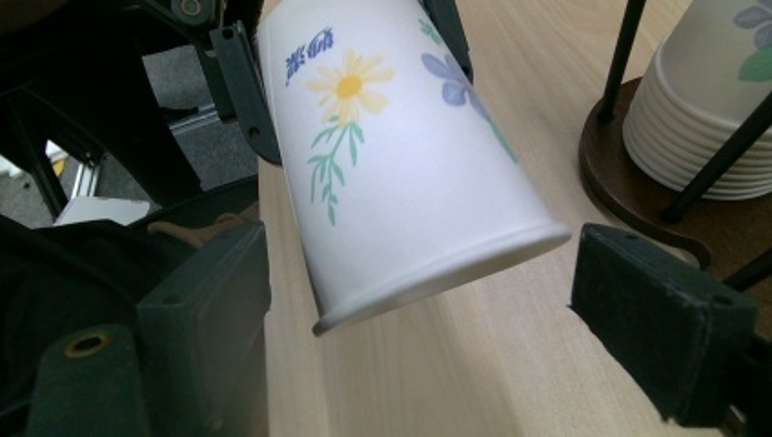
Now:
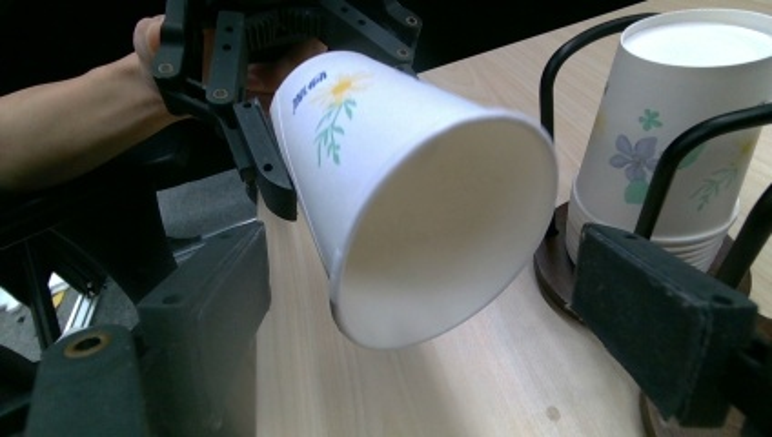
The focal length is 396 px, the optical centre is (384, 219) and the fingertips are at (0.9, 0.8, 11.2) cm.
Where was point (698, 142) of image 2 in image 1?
out of view
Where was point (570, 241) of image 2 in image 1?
[632, 129]
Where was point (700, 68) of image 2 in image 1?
out of view
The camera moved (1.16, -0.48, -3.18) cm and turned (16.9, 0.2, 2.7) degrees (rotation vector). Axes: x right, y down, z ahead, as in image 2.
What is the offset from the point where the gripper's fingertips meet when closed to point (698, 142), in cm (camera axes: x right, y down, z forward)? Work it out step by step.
In image 1: out of view, so can't triangulate
Estimated depth: about 12.7 cm
Right of the camera = (x - centre x) * depth / focal length = (698 - 384) * 12.7 / 396 = 10.1 cm
Down from the camera = (y - centre y) * depth / focal length = (142 - 219) * 12.7 / 396 = -2.5 cm
Offset = (right, down, depth) - fingertips = (10.1, -2.5, 12.7) - (0.9, 0.8, 11.2) = (9.2, -3.3, 1.5) cm
Would closing now pinch that exact spot? no
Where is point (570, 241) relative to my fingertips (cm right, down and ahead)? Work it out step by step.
In image 1: (632, 129)
Lens distortion: small
With the camera's turn undone = (632, 129) rotated by (-16.9, -0.2, -2.7) degrees = (622, 236)
Parallax in x = 622 - 570 = 52 px
Pixels from centre = 622 - 384 = 238 px
Depth = (focal length * move right - pixels from centre * move ahead) / parallax = (396 * 1.16 - 238 * (-3.18)) / 52 = (459.36 - (-756.84)) / 52 = 1216.2 / 52 = 23.4 cm
Right of the camera = (x - centre x) * depth / focal length = (570 - 384) * 23.4 / 396 = 11.0 cm
Down from the camera = (y - centre y) * depth / focal length = (241 - 219) * 23.4 / 396 = 1.3 cm
Offset = (right, down, depth) - fingertips = (11.0, 1.3, 23.4) - (0.9, 0.8, 11.2) = (10.1, 0.5, 12.2) cm
Would closing now pinch that exact spot? no
